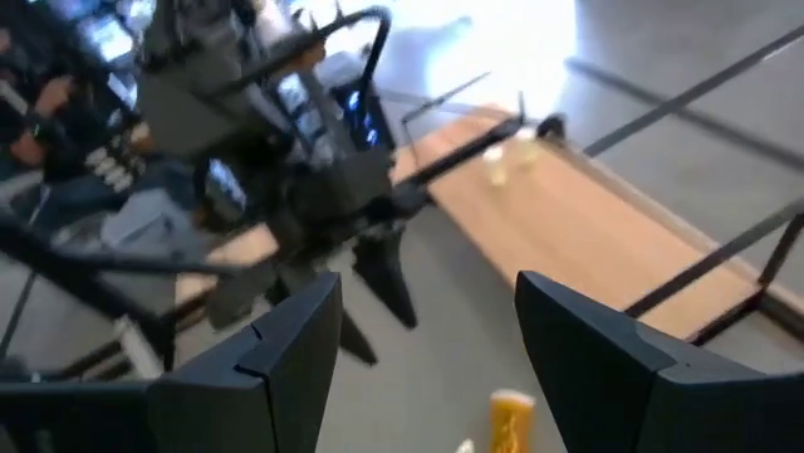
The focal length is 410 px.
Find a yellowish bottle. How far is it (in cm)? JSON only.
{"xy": [511, 403], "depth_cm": 43.5}
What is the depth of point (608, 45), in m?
2.35
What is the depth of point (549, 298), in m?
0.09
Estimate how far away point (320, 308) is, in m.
0.09
